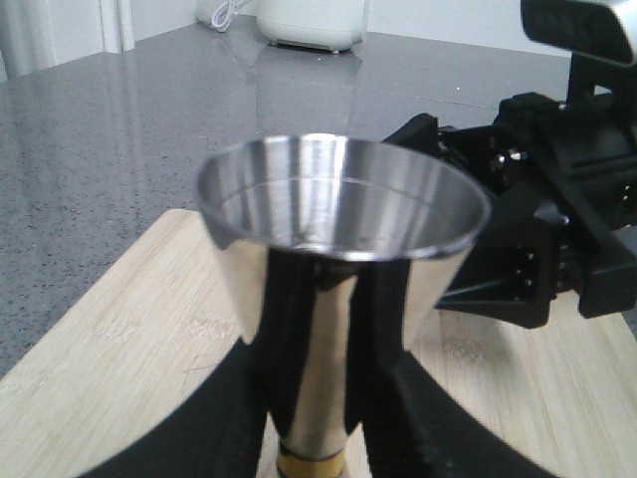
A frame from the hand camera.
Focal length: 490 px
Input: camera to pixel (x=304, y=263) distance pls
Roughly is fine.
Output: 0.06m
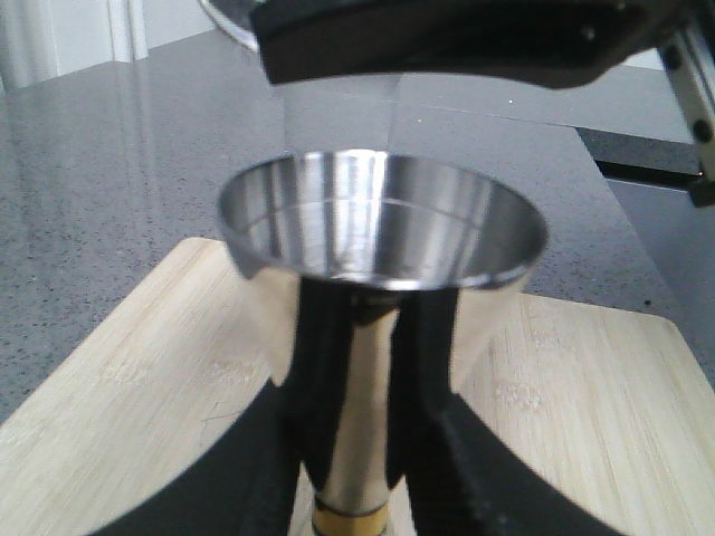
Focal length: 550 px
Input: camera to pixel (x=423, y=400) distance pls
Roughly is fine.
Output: 0.08m
